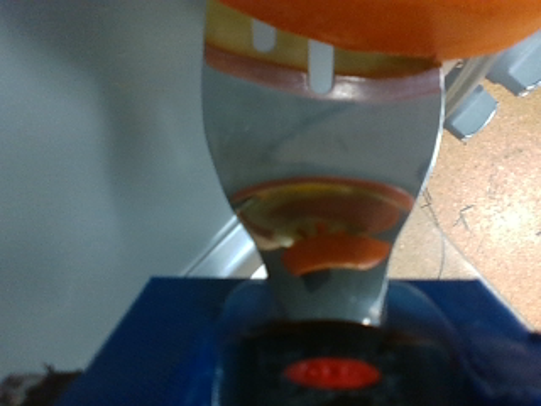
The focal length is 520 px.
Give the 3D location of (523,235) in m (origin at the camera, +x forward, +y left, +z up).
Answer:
(0.453, -0.212, -0.030)

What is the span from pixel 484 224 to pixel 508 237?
0.081ft

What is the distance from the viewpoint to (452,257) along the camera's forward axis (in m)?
0.435

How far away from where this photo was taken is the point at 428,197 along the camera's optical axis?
0.439 meters

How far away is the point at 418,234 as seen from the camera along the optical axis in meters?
0.431

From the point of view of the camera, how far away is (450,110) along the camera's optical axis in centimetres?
28.1

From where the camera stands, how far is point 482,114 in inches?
12.74

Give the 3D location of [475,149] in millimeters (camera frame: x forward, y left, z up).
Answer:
(456, -173, 46)

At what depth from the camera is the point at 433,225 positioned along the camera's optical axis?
0.435 m

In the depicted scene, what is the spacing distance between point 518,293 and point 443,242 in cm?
7.9

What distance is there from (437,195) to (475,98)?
5.28 inches

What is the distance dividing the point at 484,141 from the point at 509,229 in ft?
0.262

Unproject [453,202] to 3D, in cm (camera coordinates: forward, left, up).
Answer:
(44.4, -14.9, 0.0)

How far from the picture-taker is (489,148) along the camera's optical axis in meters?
0.460

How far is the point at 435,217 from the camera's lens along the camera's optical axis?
43.7 cm

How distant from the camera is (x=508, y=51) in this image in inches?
10.15
